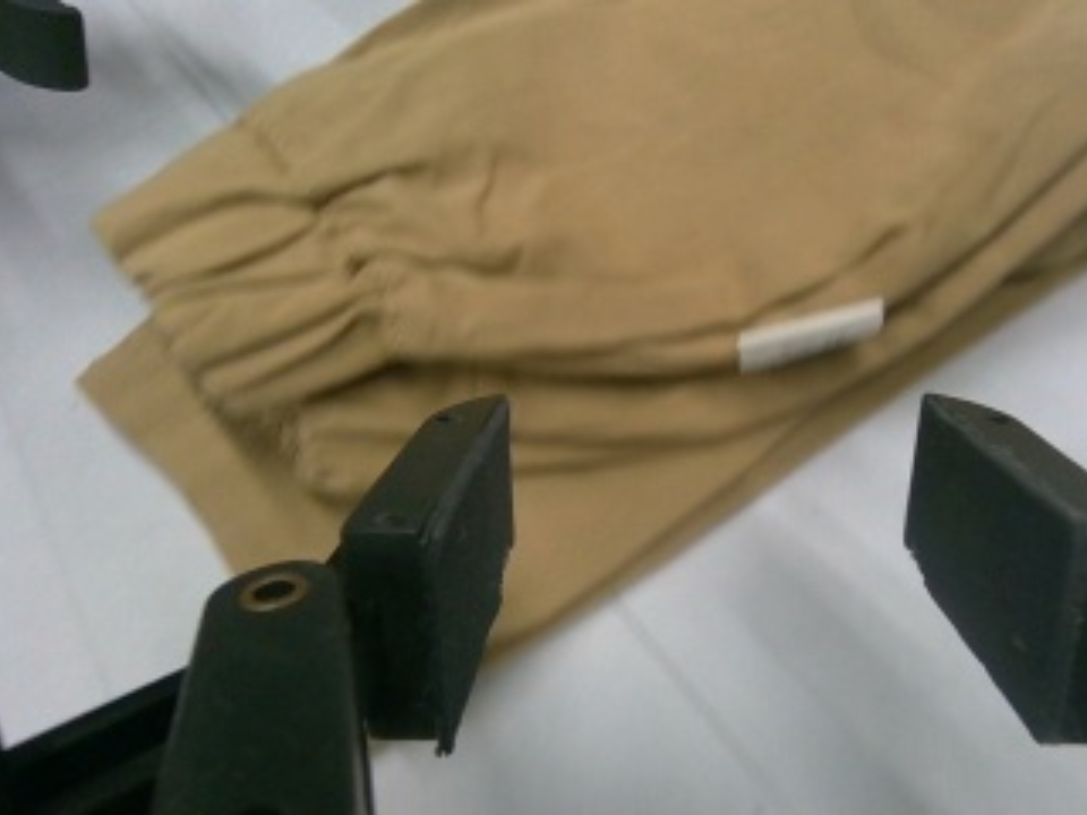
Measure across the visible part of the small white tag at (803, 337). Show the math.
Physical size ≈ 2.8 cm
Opposite edges: (738, 354), (880, 318)
Size in pixels = √((880 - 738)² + (354 - 318)²) = 146 px
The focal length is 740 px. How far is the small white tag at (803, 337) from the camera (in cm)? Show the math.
Depth = focal length × physical size / size in pixels = 740 × 2.8 / 146 = 14.2 cm
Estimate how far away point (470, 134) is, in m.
0.174
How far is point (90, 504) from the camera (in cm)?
17.8
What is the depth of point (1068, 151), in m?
0.151
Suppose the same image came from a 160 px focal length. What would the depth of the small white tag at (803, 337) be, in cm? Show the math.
Depth = focal length × physical size / size in pixels = 160 × 2.8 / 146 = 3.1 cm
